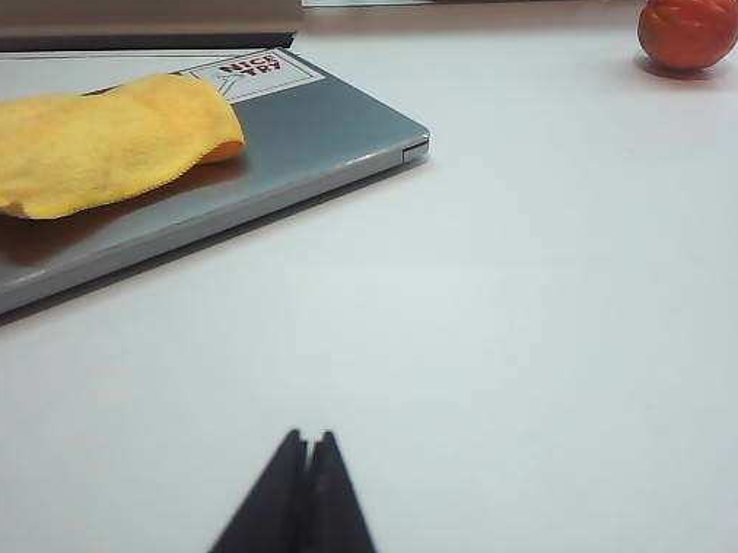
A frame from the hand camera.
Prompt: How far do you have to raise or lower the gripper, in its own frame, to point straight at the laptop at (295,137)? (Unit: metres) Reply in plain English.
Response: For the arm to point straight at the laptop at (295,137), its up/down shift in the gripper frame is 0.114 m down.

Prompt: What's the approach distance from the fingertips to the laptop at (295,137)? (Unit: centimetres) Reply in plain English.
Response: Ignoring sideways offset, the laptop at (295,137) is ahead of the fingertips along the tool axis by 33.6 cm.

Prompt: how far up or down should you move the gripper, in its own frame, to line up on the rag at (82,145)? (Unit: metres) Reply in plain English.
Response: The TCP, moving up or down in the end effector's frame to center on the rag at (82,145), needs to go 0.085 m down.

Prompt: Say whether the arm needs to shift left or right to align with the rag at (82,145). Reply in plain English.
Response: Compared with the jaws, the rag at (82,145) is off to the left.

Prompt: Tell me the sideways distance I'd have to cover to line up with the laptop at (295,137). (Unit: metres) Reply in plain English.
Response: Measured left/right from the fingertips, the laptop at (295,137) sits 0.051 m left.

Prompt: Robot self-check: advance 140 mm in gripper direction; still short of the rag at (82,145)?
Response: yes

